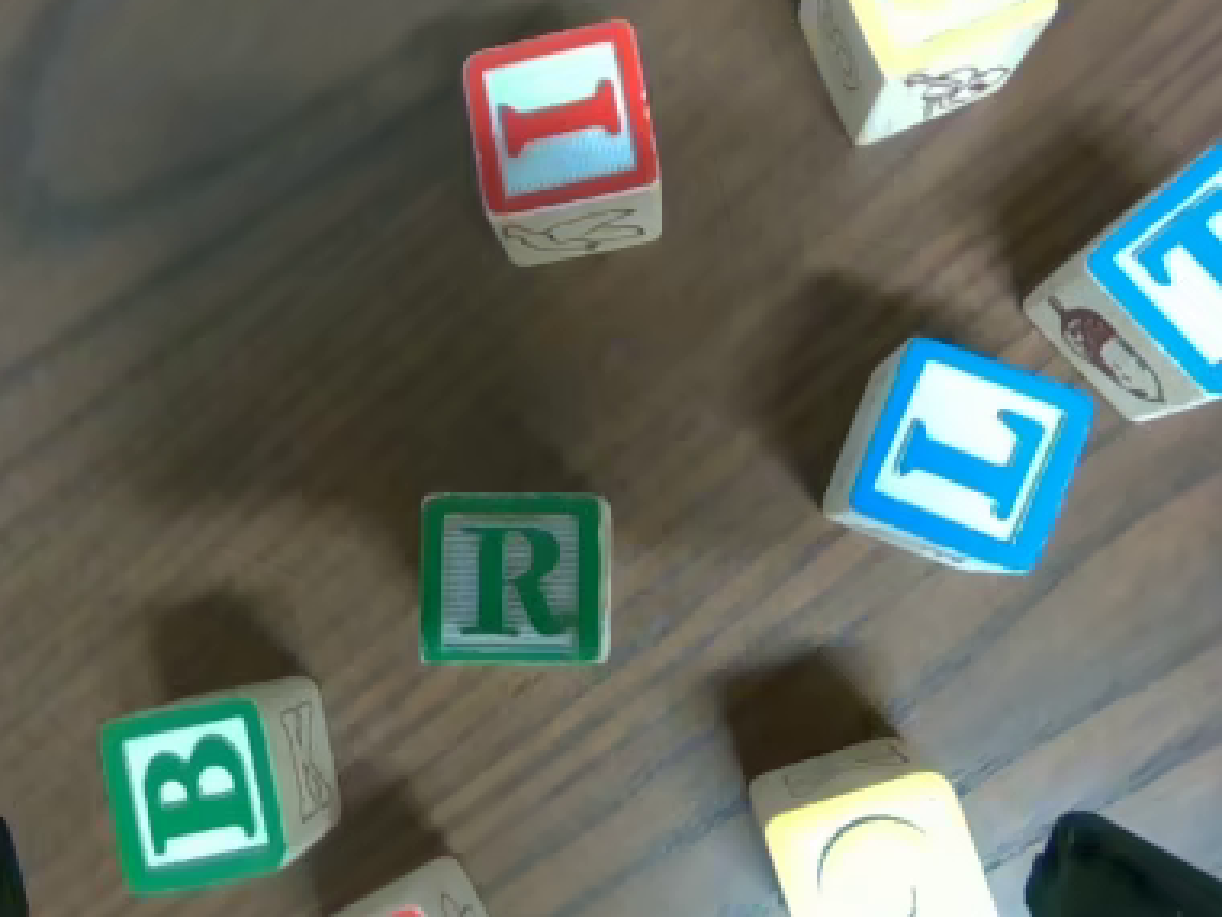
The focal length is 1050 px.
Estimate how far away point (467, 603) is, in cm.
17.0
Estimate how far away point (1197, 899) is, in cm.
7.3
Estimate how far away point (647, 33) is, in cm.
20.3
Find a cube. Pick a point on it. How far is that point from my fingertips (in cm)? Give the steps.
Where the fingertips would meet: pixel (504, 876), depth ≈ 9.5 cm
Cube: pixel (554, 88), depth ≈ 17.3 cm
Forward = object depth - fingertip depth = 17.3 - 9.5 = 7.8 cm
Right of the fingertips ≈ 0.8 cm
Down from the fingertips ≈ -10.3 cm
Straight-line distance = √(forward² + right² + down²) = √(7.8² + 0.8² + (-10.3)²) = 12.9 cm
